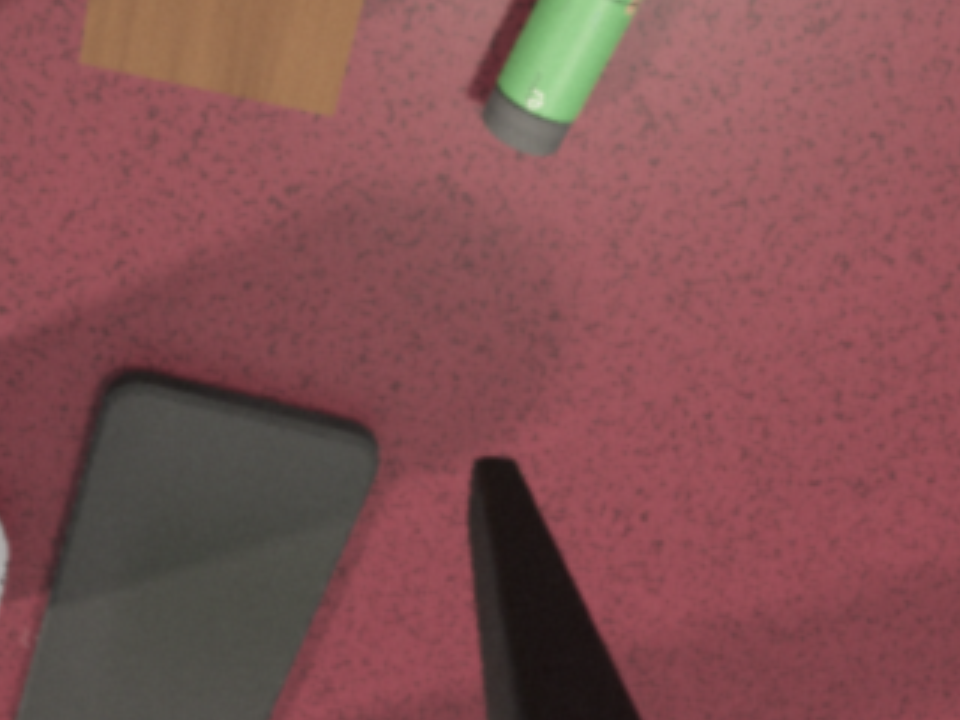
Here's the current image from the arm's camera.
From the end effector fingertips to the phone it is 210 millimeters.
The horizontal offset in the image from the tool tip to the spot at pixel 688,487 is 111 millimeters right.
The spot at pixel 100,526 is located 199 millimeters from the end effector's fingertips.
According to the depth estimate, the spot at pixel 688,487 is 338 millimeters from the camera.
